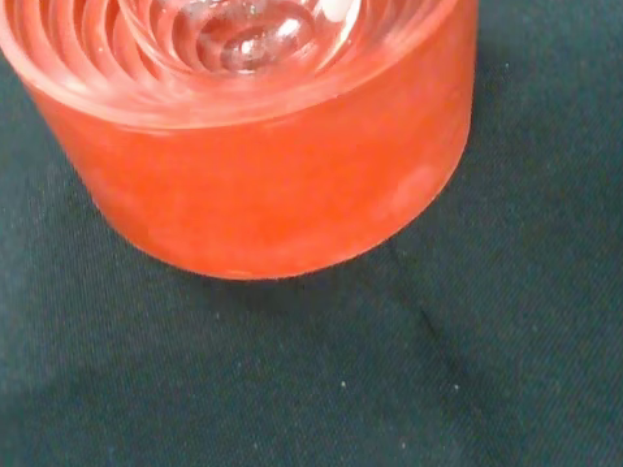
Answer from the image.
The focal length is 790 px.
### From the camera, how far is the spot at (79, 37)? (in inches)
6.1 inches.

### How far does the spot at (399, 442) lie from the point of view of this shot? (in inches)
5.6 inches.

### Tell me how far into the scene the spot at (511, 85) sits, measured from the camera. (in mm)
186 millimetres.

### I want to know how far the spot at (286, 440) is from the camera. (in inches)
5.7 inches.

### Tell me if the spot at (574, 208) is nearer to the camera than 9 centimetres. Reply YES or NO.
NO.

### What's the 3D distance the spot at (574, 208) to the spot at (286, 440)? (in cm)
7.5 centimetres.

